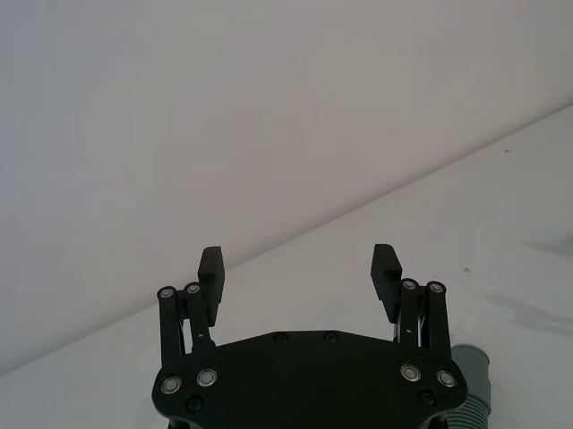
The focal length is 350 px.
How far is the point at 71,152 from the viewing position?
0.288 metres

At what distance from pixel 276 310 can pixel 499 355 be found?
0.558ft

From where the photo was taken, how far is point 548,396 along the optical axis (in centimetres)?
21.5

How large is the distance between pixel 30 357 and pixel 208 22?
36.0 cm

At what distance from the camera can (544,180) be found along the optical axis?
16.99 inches

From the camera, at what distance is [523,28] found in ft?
1.648

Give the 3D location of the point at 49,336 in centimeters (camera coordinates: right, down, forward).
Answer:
(-23.8, 12.2, 35.1)

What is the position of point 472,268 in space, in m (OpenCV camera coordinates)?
(0.167, 0.047, 0.314)

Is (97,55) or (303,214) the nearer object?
(97,55)

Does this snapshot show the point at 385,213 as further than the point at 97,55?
Yes

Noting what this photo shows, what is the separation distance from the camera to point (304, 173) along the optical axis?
42.4 centimetres

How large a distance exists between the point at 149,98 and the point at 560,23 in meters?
0.615

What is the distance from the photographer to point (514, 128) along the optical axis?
60.2 cm

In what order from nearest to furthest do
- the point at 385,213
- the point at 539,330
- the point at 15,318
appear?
the point at 539,330
the point at 15,318
the point at 385,213

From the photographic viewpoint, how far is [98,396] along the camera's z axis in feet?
0.908

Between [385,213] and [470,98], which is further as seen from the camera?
[470,98]

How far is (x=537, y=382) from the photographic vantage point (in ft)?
0.727

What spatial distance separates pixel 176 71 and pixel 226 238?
0.182 meters

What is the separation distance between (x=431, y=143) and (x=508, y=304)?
303 mm

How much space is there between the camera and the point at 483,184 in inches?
17.36

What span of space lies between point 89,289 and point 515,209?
1.504 feet

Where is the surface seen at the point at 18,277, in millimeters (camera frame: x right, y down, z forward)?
(-243, 56, 316)

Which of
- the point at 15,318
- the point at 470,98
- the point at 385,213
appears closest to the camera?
the point at 15,318
